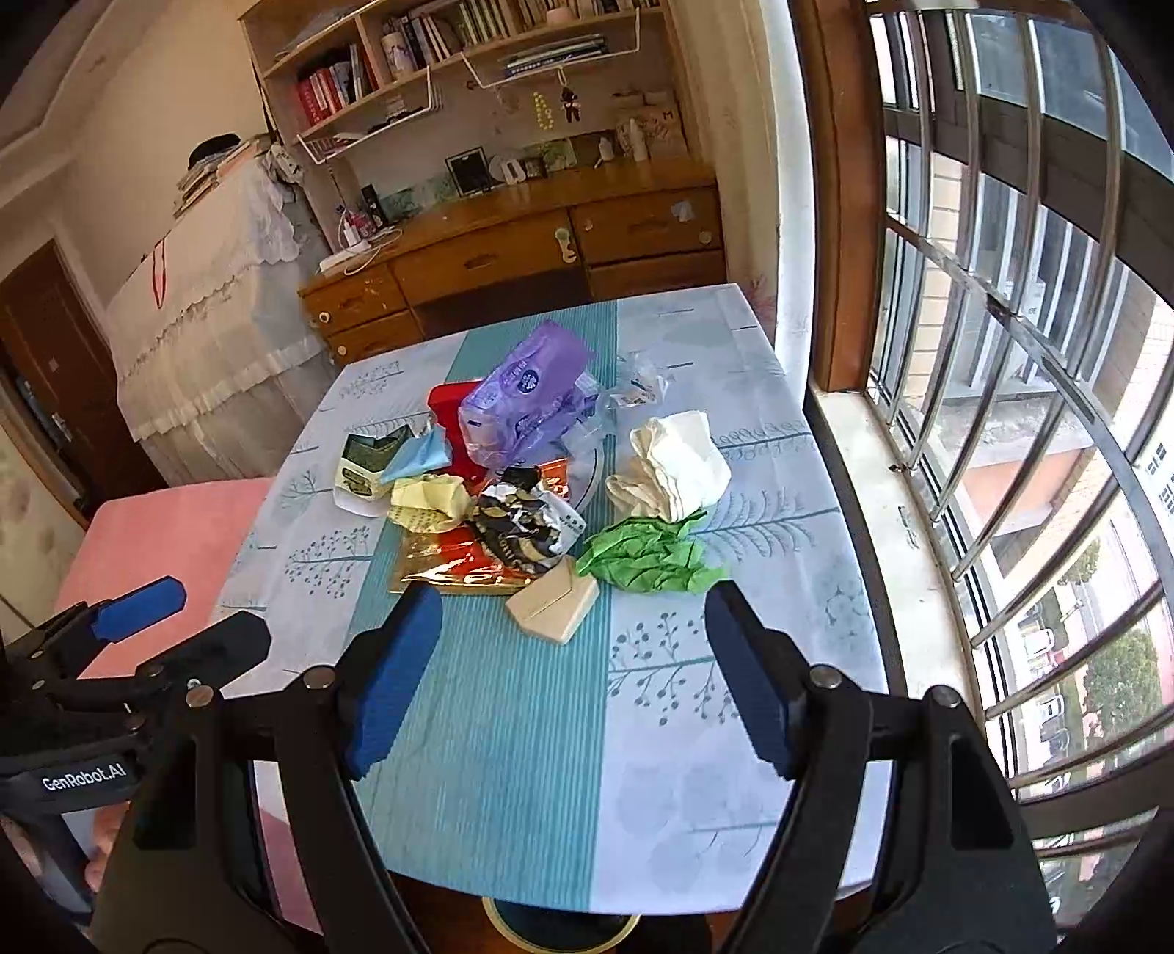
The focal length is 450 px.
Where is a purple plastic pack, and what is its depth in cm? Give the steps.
Position in the image: (540, 389)
Opposite edges: (469, 456), (587, 349)
Size in the image = √((587 - 469)² + (456 - 349)²) = 159 px
Physical size ≈ 14.9 cm
Depth = focal length × physical size / size in the image = 450 × 14.9 / 159 = 42.2 cm
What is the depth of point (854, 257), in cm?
65.9
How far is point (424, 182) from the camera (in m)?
1.316
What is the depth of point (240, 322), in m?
1.128
